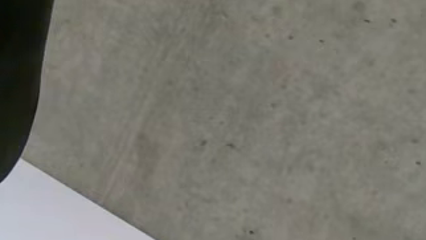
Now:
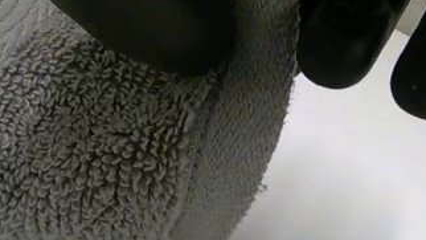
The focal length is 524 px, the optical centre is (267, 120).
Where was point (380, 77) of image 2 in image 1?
out of view
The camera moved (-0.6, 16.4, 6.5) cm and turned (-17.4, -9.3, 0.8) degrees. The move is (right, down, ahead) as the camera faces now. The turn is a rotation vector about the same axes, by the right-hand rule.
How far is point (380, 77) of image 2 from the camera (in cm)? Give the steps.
In image 1: out of view, so can't triangulate
Estimated depth ≈ 47.6 cm
